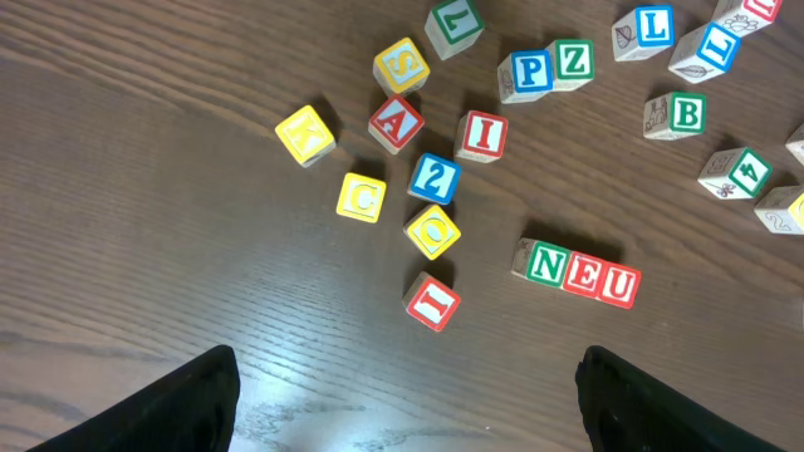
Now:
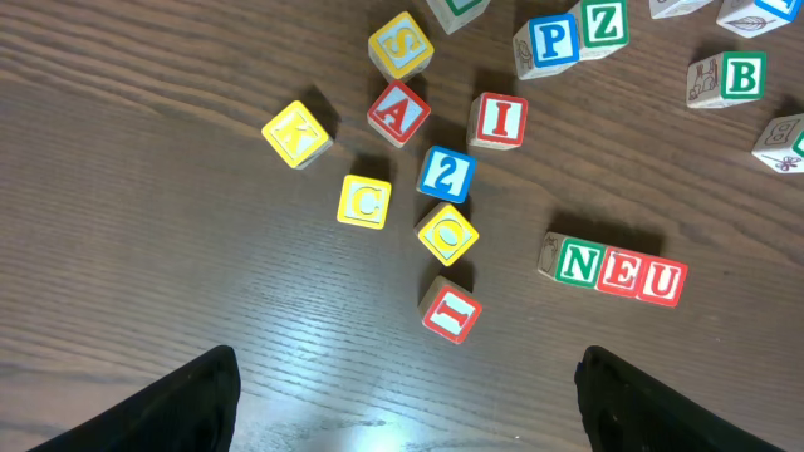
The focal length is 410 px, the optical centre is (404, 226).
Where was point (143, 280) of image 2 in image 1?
[150, 260]
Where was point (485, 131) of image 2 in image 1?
[470, 143]
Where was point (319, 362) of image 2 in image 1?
[308, 346]
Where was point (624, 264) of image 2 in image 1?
[587, 267]
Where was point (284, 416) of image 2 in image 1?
[271, 397]
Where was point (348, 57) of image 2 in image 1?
[354, 73]
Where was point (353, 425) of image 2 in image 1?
[335, 409]
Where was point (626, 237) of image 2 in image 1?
[589, 247]
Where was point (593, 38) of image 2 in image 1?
[565, 72]
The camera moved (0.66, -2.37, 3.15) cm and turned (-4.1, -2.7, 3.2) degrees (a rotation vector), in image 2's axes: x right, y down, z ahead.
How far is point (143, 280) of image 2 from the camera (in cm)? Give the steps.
Match in image 1: (150, 260)
Lens distortion: small
Corrected for the turn = (150, 260) rotated by (4.1, 2.7, -3.2) degrees = (178, 243)
Shift in y = 243 − 280 = -37 px
Pixels from centre = 243 − 226 = 17 px
Depth = (focal length × move down − pixels from centre × move ahead) ÷ shift = (410 × (-2.37) − 17 × 3.15) ÷ (-37) = (-971.7 − 53.55) ÷ (-37) = -1025.25 ÷ (-37) = 27.7 cm
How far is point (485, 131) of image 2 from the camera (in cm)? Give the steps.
Match in image 1: (470, 143)
Lens distortion: small
Corrected for the turn = (470, 143) rotated by (4.1, 2.7, -3.2) degrees = (486, 107)
Shift in y = 107 − 131 = -24 px
Pixels from centre = 107 − 226 = -119 px
Depth = (focal length × move down − pixels from centre × move ahead) ÷ shift = (410 × (-2.37) − (-119) × 3.15) ÷ (-24) = (-971.7 − (-374.85)) ÷ (-24) = -596.85 ÷ (-24) = 24.9 cm
